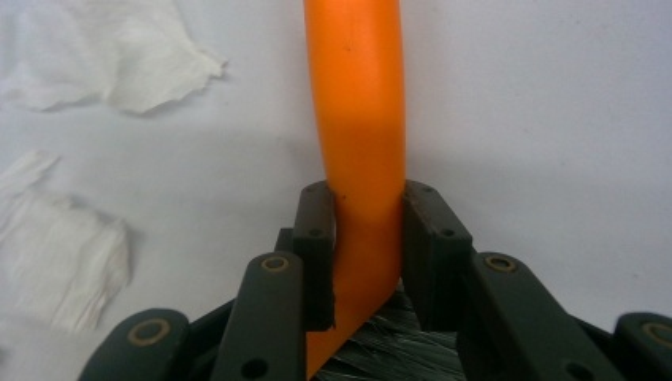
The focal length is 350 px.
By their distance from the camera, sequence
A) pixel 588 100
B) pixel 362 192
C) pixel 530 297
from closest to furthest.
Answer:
pixel 530 297
pixel 362 192
pixel 588 100

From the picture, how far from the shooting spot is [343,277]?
0.308 feet

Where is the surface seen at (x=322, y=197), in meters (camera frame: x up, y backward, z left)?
(-0.002, -0.089, 0.003)

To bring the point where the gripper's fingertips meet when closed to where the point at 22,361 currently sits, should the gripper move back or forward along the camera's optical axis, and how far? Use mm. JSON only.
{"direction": "forward", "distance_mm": 23}

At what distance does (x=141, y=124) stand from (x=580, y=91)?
14.6 centimetres

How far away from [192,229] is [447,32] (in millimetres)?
109

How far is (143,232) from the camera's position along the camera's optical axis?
0.411 ft

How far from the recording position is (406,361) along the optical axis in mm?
104

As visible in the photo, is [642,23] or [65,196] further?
[65,196]

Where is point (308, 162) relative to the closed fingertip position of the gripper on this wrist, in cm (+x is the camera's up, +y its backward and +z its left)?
(1.6, -0.5, 1.8)

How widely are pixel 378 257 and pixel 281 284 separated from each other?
0.113ft

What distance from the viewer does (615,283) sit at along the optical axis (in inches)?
4.45

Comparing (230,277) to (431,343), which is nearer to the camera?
(431,343)

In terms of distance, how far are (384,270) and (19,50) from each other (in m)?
0.145

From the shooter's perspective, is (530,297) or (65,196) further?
(65,196)

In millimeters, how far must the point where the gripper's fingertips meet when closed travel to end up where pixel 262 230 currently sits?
37

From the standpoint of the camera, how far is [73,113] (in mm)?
122

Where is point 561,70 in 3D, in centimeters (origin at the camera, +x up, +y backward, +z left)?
(3.7, -10.7, -7.1)

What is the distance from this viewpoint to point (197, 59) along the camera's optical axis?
0.379 feet

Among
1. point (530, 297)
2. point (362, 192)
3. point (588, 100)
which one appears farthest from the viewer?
point (588, 100)

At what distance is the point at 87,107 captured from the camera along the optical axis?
0.121 metres

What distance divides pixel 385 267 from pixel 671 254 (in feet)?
0.316

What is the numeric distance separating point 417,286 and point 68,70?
0.437ft

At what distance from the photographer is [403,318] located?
0.322 feet

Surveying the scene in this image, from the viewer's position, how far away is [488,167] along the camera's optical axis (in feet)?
0.369

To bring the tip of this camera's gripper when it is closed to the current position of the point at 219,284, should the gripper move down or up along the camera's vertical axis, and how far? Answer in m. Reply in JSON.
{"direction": "down", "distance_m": 0.028}

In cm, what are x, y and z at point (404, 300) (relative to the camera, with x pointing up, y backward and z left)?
(-3.1, -9.8, -2.0)
